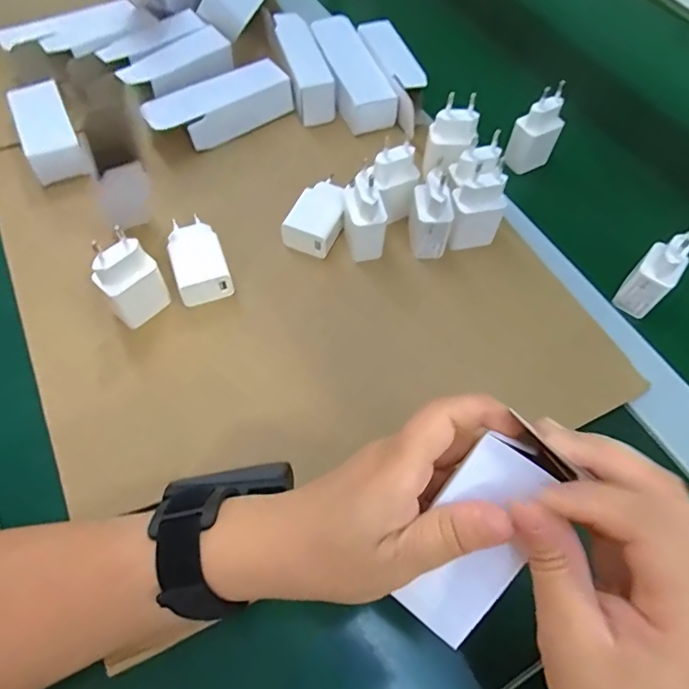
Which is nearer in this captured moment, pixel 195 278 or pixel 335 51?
pixel 195 278

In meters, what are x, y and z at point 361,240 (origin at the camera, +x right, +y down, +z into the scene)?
(0.014, -0.086, 0.430)

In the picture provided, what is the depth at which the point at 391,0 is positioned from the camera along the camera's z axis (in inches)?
26.23

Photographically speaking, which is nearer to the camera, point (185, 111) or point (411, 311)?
point (411, 311)

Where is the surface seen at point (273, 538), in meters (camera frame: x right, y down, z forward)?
(-0.031, 0.084, 0.223)

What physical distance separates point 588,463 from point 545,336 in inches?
8.35

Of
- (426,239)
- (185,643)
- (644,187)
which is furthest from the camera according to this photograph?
(644,187)

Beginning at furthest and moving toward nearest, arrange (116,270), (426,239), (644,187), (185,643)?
(644,187) → (426,239) → (116,270) → (185,643)

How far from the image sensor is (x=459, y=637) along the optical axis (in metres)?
0.223

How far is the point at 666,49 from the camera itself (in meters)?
0.692

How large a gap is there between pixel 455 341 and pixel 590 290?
127mm

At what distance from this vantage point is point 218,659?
0.960 ft

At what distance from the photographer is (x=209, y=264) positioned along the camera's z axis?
0.384m

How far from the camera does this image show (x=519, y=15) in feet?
2.281

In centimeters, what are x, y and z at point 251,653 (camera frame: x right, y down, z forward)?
(-5.3, 17.7, 29.6)

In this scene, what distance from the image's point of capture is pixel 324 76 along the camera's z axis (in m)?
0.475

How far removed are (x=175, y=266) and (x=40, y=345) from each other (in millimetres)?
112

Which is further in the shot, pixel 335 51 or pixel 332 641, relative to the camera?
pixel 335 51

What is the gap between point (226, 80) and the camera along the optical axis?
0.480m

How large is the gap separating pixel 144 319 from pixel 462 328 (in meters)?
0.242

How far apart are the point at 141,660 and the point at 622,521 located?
0.257m

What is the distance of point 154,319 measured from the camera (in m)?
0.392

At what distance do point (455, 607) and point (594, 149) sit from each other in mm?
740
